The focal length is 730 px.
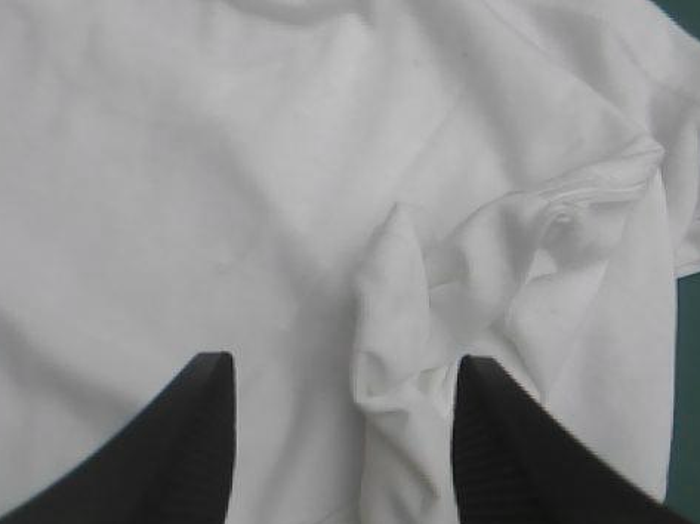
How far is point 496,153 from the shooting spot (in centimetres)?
27.6

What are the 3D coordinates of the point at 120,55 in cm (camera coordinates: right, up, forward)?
(-9.4, 8.4, 29.4)

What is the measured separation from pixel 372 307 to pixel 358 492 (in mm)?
64

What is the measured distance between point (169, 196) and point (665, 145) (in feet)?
0.612

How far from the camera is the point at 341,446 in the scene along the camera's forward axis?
0.838 feet

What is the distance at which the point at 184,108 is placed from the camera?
287 mm

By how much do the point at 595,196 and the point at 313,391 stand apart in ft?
0.389

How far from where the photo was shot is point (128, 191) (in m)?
0.281

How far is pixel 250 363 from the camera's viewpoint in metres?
0.264

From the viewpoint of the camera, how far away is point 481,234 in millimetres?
238

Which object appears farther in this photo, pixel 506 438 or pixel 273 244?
pixel 273 244

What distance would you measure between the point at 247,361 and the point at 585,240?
0.413 ft

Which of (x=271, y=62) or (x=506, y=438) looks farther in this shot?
(x=271, y=62)

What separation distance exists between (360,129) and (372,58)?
0.031m

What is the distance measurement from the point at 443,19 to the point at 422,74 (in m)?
0.023

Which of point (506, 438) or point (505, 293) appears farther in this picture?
point (505, 293)

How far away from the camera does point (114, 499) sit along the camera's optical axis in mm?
78

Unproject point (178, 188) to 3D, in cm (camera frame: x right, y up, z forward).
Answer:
(-6.6, 2.8, 28.0)

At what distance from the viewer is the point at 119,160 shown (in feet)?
0.931

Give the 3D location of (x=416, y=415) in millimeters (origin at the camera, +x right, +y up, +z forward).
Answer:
(21, -49, 239)

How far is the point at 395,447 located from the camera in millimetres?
240
